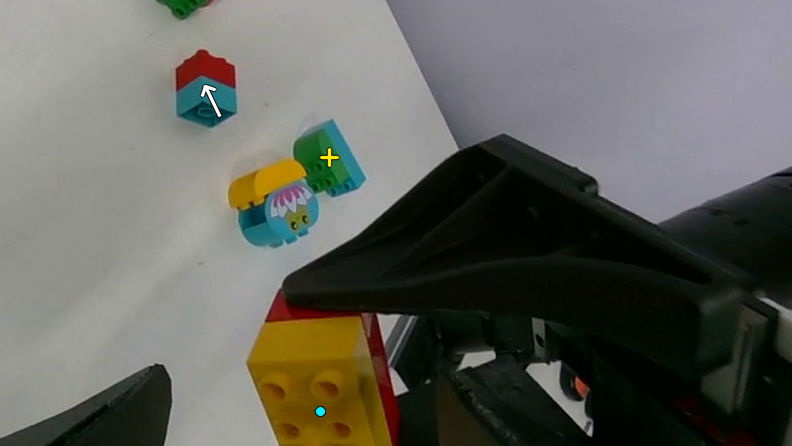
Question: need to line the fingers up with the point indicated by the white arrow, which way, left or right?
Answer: left

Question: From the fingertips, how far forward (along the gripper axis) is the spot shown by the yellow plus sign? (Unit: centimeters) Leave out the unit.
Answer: 33.9

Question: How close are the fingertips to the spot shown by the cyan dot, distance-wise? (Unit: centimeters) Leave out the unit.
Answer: 2.4

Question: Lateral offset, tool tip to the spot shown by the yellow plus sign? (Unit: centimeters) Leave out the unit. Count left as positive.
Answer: -0.6

